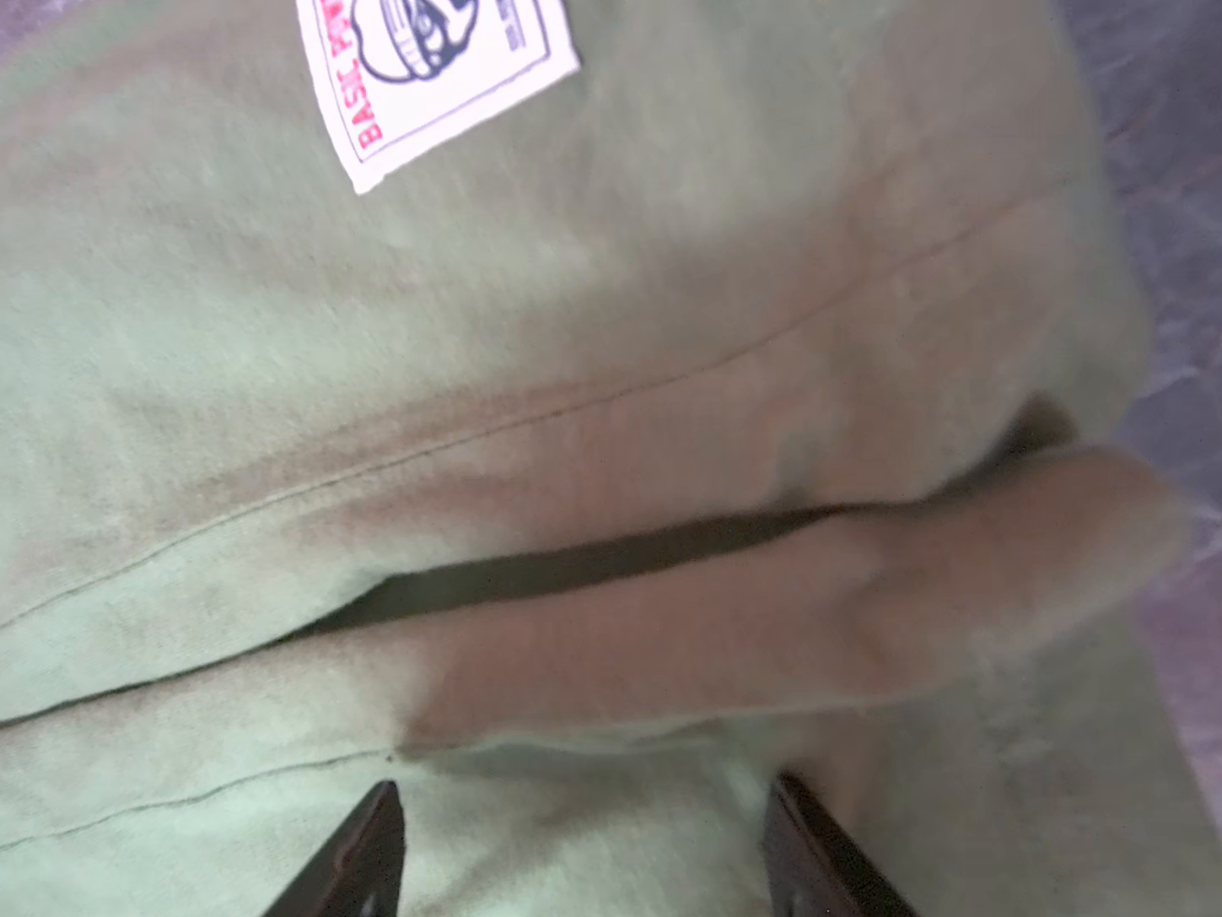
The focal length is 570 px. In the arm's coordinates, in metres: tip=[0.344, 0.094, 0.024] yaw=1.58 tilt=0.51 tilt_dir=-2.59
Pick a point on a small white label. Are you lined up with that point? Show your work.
Small white label: at (421, 68)
Where the gripper would land: (582, 793)
Gap right in the picture ≈ -0.021 m
Gap up in the picture ≈ 0.113 m
Picture right, in the arm's axes = (cos(yaw), sin(yaw)) = (cos(1.58), sin(1.58)) = (-0.009, 1.000)
Picture up, in the arm's axes = (-sin(yaw), cos(yaw)) = (-1.000, -0.009)
Move = gap right * picture right + gap up * picture up = -0.021 * (-0.009, 1.000) + 0.113 * (-1.000, -0.009) = (-0.113, -0.022) m
Target = tip + move = (0.344, 0.094) + (-0.113, -0.022) = (0.231, 0.072) m
Distance to move = sqrt((-0.113)^2 + (-0.022)^2) = 0.115 m
Lined up (within 0.02 m)? 0.115 >= 0.02, so no
